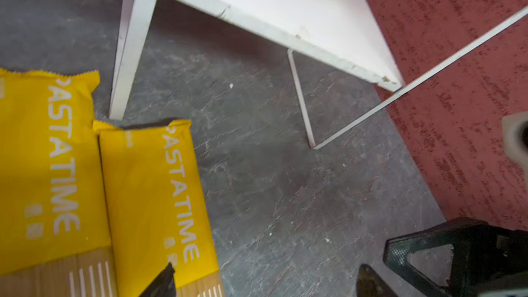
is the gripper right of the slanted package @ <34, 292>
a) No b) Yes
b

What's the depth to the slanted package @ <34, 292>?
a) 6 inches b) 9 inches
a

